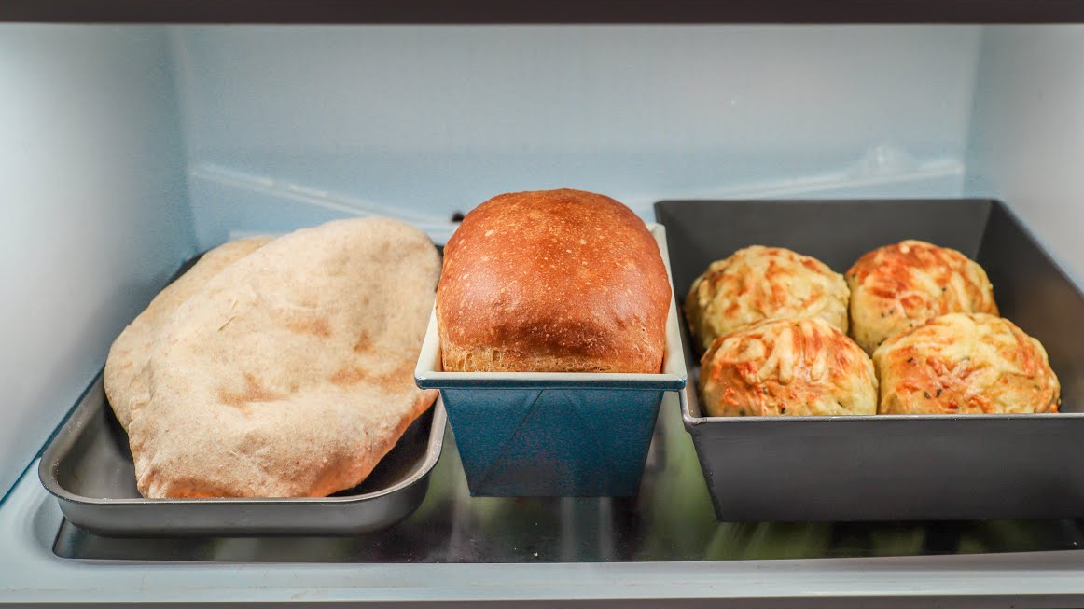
[request] Measure the width of the blue loaf pan at <553, 421> from the image. Answer in cm. Just the number.
[reply] 13.5
[request] i wonder if the flatbread at <284, 366> is wider than 10 cm
[reply] Yep
[request] Report the depth value at the flatbread at <284, 366>. Answer in cm. Just the number.
[reply] 63.6
